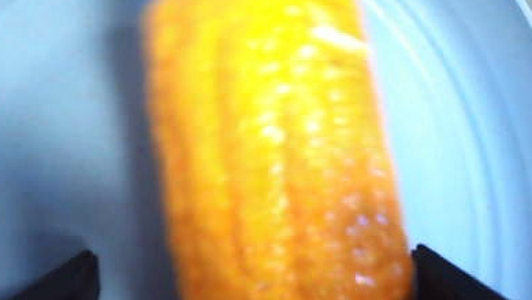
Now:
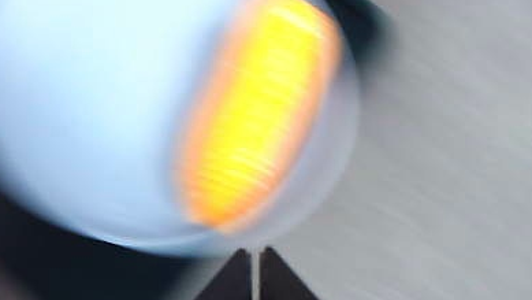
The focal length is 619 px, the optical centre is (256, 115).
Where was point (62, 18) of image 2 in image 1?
out of view
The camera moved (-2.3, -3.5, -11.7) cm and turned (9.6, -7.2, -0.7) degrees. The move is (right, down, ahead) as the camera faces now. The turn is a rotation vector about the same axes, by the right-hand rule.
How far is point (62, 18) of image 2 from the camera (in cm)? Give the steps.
Same point in image 1: out of view, so can't triangulate
Depth by eye ≈ 36.1 cm
